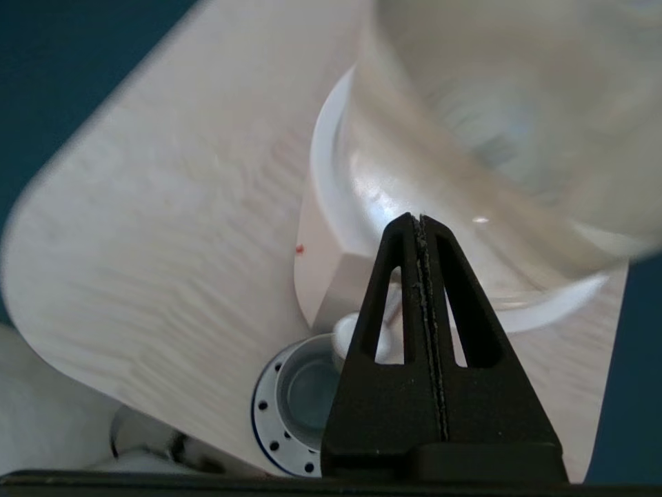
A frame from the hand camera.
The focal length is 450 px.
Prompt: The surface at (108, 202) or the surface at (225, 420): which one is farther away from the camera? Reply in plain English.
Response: The surface at (108, 202) is the farther one.

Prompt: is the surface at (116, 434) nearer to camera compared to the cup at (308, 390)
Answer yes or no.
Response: no

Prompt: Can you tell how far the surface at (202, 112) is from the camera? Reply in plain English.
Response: That's 54.6 cm.

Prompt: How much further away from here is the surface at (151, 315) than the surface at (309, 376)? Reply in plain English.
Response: 7.2 cm.

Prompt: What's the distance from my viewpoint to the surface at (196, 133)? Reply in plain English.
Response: The camera is 53.4 cm from the surface at (196, 133).

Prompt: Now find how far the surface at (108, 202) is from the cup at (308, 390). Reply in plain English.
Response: Approximately 29.3 cm.

